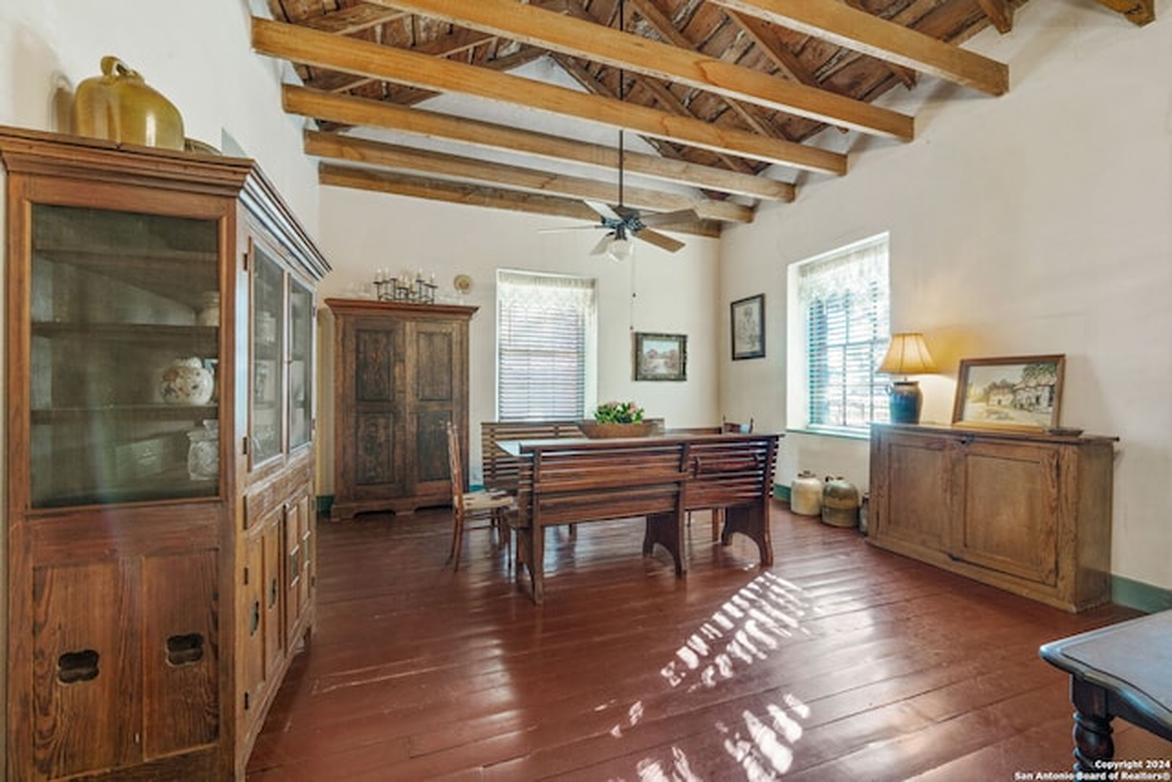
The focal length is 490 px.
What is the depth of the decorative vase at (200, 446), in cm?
137.6
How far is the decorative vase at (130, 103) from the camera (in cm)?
130.3
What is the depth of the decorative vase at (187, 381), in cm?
135.4
